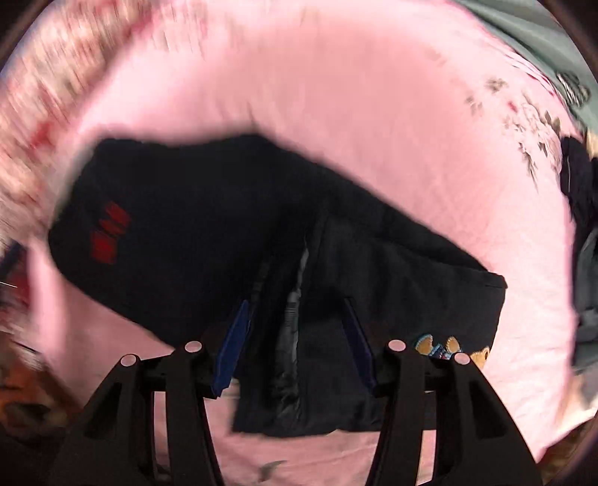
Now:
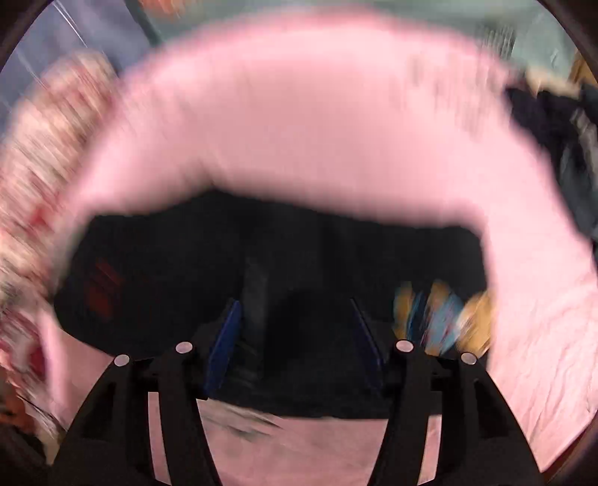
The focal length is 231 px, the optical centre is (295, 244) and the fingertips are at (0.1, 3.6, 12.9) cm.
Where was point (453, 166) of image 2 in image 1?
[500, 204]
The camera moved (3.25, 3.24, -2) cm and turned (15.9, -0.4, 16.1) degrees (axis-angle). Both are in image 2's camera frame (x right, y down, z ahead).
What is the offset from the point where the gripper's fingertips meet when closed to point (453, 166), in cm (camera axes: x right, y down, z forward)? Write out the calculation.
Same point in image 1: (500, 204)
Lens distortion: too large to triangulate
Estimated depth ≈ 19.9 cm
Right of the camera ≈ 17.3 cm
Down from the camera ≈ -8.5 cm
From the fingertips = (right, down, depth) - fingertips = (17.3, -8.5, 19.9) - (0.1, 3.6, 12.9) = (17.2, -12.1, 7.0) cm
If I closed now, would that point be between the fingertips? no
